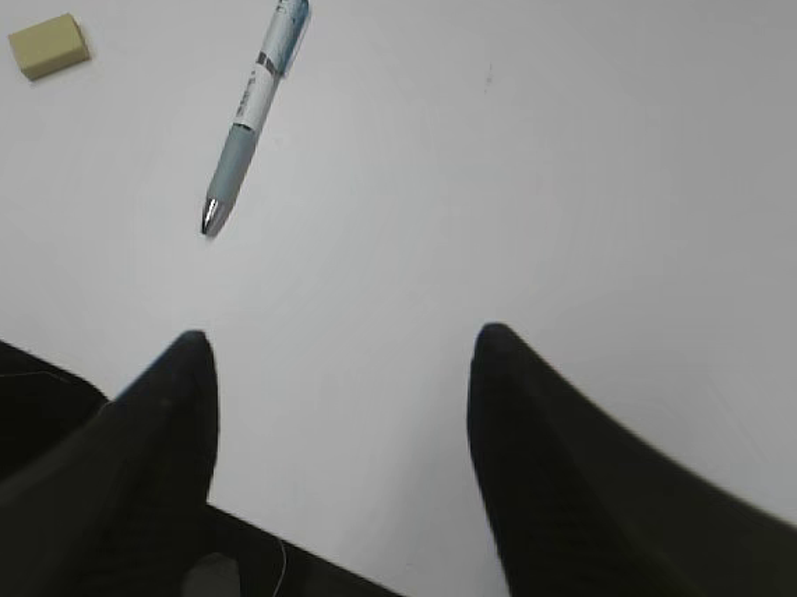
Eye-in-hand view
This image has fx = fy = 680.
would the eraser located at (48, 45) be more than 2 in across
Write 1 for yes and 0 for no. 0
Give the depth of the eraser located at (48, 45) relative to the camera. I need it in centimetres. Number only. 33.1
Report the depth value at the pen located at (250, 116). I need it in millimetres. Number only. 324
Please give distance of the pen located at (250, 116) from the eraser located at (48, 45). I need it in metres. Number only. 0.104
